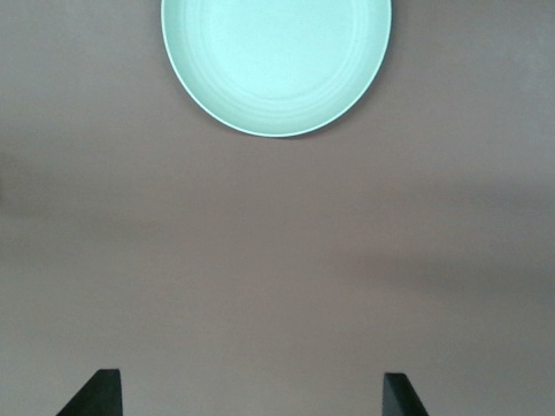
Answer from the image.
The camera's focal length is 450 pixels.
Work out how far the green plate at pixel (275, 33) is from the camera's viewpoint. Measure in centimeters. Round it. Spell it out. forty-six centimetres
Tell me which of the point at (251, 331) and the point at (342, 68) sits nearer to the lens. the point at (342, 68)
How far away does the point at (193, 47) sit from the point where this was shot (centimeters)? Round it. Spell it out. forty-seven centimetres
Please determine how far apart the point at (149, 251) and the green plate at pixel (275, 33) are. Measure in centimeters. Round it. Spell it out. twenty-nine centimetres
the point at (198, 143) further than 20 centimetres from cam
Reply YES or NO. YES
How far apart are the point at (198, 143) and the point at (342, 68) in real space, point to point (centimeters)? Round it. Spell it out. eighteen centimetres
How far away from the viewer does the point at (471, 352) sit (centimeters)? Round it. Spell it out. fifty-three centimetres
Estimate the distance from the camera to the point at (149, 251). Measure in centimeters. Round it. Spell it out. fifty-four centimetres
